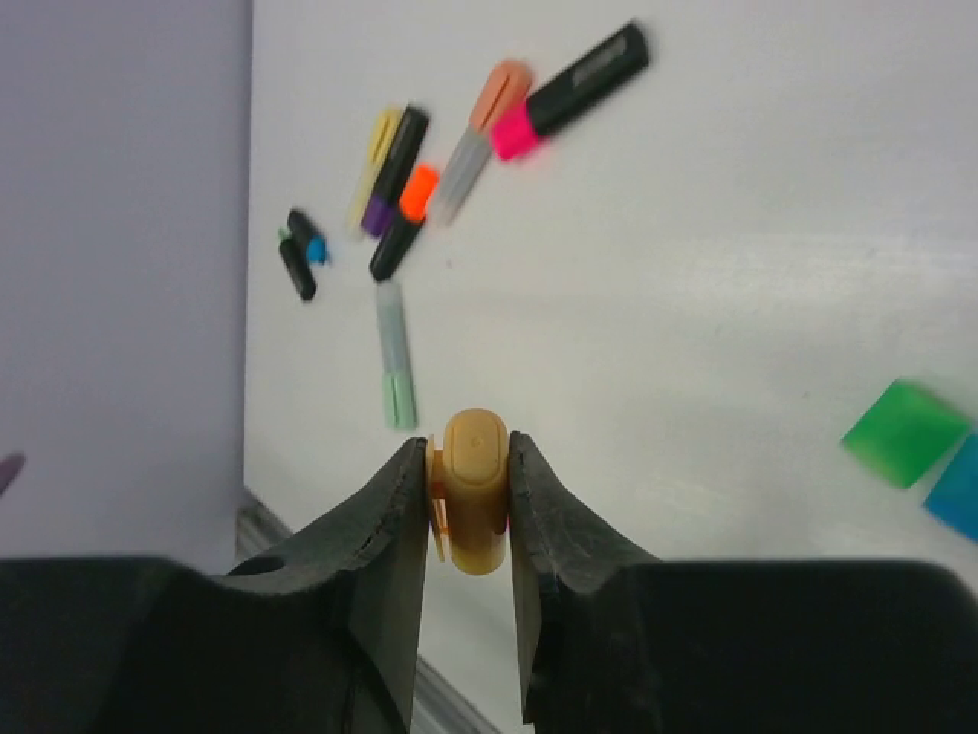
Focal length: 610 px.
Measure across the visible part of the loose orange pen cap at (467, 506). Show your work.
Real size ~ 4.1 cm
Opposite edges: (466, 574), (469, 409)
Apparent size = sqrt((469 - 466)**2 + (574 - 409)**2) = 165 px
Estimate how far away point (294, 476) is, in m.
0.631
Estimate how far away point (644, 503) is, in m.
0.303
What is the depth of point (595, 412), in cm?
32.8
